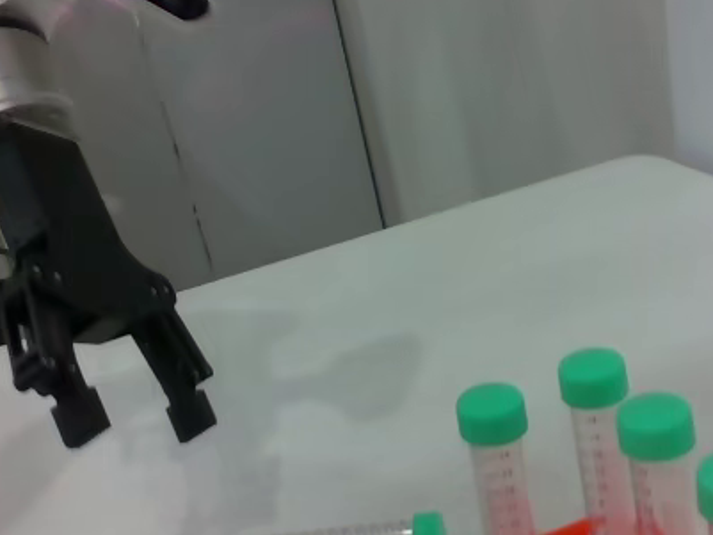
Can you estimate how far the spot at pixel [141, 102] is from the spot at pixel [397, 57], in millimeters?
508
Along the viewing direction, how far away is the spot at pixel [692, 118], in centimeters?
81.7
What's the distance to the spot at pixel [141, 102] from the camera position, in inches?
81.4
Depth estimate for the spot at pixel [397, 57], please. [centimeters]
190.5
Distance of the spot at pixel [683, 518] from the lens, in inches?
11.7
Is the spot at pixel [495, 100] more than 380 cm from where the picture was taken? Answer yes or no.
No
